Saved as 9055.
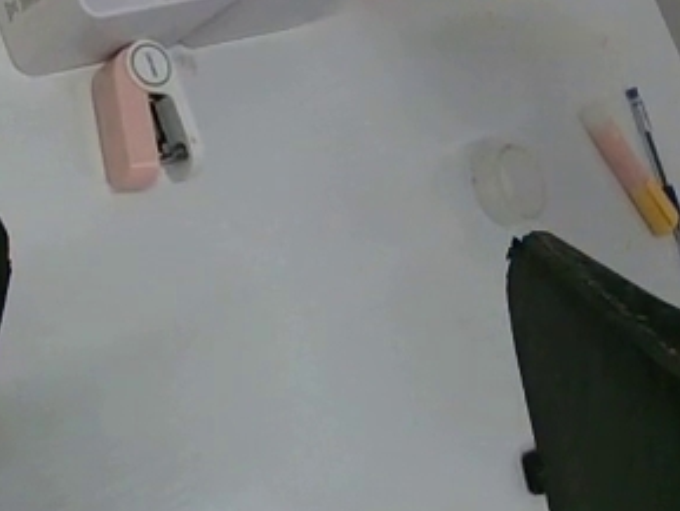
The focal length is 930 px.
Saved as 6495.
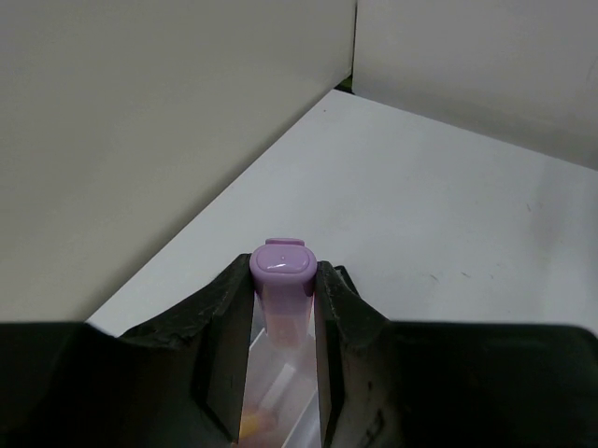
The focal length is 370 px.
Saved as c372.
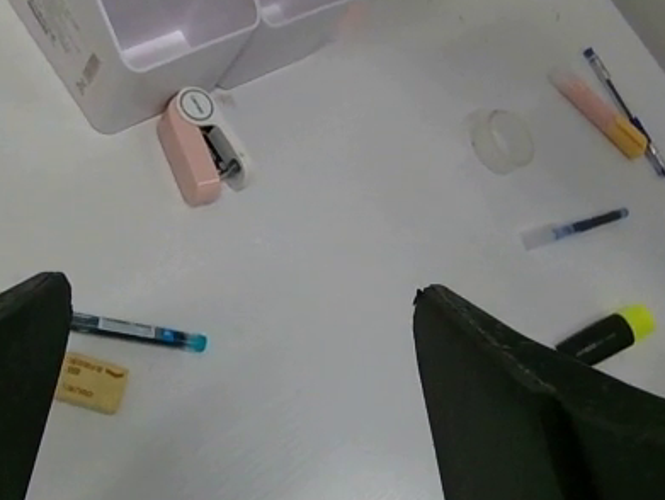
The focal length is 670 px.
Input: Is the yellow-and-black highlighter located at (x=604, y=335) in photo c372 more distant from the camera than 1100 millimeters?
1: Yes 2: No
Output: 2
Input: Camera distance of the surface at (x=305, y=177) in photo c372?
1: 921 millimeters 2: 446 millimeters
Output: 2
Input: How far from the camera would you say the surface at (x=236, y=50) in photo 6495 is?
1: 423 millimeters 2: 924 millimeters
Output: 1
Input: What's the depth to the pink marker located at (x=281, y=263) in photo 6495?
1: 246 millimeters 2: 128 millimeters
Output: 2
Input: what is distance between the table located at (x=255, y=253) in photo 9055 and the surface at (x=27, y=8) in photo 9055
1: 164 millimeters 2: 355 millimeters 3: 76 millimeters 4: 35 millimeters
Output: 1
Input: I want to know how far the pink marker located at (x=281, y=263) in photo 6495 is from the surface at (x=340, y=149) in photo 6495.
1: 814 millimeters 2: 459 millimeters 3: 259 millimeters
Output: 2
